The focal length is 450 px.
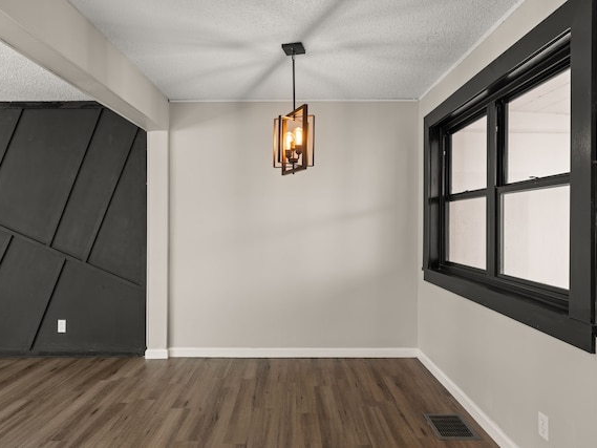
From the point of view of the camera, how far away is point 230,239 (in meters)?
4.62

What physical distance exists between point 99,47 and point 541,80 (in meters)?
2.79

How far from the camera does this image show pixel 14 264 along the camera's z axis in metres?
4.62

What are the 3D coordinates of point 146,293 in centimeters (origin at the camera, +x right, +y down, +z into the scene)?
(-155, 70, 461)

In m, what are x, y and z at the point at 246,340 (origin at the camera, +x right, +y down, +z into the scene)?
(-0.54, 1.19, 4.63)

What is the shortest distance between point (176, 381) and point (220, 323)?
0.83m

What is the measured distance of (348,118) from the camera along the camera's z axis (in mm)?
4640

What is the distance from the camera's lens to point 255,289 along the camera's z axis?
15.2ft

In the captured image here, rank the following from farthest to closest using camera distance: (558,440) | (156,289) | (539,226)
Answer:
(156,289), (539,226), (558,440)

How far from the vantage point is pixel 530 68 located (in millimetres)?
2608

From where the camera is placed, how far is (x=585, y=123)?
1970 mm

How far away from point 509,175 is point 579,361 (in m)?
1.35

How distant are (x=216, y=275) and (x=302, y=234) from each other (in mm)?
970

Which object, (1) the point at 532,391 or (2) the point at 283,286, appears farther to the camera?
(2) the point at 283,286

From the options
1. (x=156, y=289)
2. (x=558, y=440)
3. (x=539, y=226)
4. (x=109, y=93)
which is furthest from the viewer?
(x=156, y=289)

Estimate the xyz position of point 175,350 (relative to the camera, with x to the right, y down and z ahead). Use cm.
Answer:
(-125, 129, 461)

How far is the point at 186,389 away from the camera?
3.71m

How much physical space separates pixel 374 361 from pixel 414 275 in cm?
95

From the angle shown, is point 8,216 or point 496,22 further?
point 8,216

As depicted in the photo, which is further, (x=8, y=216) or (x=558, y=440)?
(x=8, y=216)

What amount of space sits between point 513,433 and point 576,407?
0.70 m

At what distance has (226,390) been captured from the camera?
369 centimetres

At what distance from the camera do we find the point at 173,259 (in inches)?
182
